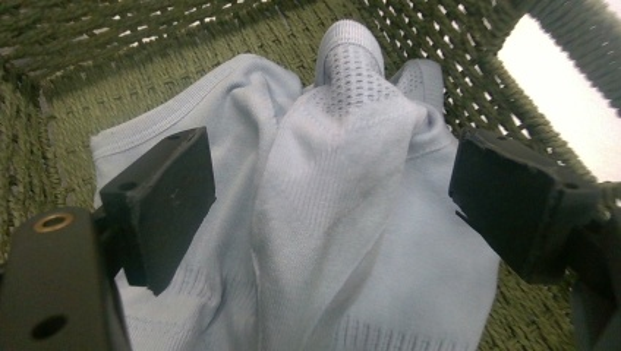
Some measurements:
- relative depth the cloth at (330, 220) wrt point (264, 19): -13.5 cm.
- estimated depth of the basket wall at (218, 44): 24.0 cm.
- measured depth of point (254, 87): 16.4 cm.
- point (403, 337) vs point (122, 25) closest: Point (403, 337).
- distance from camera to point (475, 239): 17.2 cm.
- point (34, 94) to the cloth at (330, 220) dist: 23.6 cm.
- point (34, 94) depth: 21.9 cm.
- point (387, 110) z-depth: 12.4 cm.
